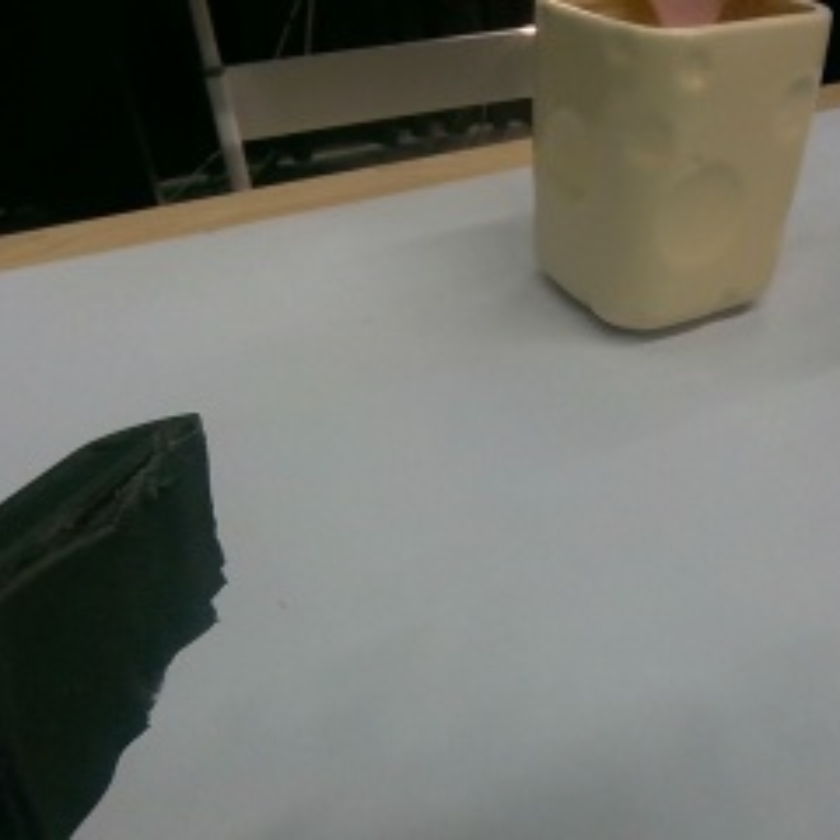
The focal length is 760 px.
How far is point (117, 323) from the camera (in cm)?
31.0
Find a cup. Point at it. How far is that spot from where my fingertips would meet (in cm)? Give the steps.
Where the fingertips would meet: at (579, 471), depth ≈ 11.4 cm
Cup: at (670, 106), depth ≈ 23.9 cm
Forward = object depth − fingertip depth = 23.9 − 11.4 = 12.5 cm
Right of the fingertips ≈ 4.0 cm
Down from the fingertips ≈ -10.7 cm
Distance = √(forward² + right² + down²) = √(12.5² + 4.0² + (-10.7)²) = 16.9 cm
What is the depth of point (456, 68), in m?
1.656
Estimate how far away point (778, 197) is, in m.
0.280
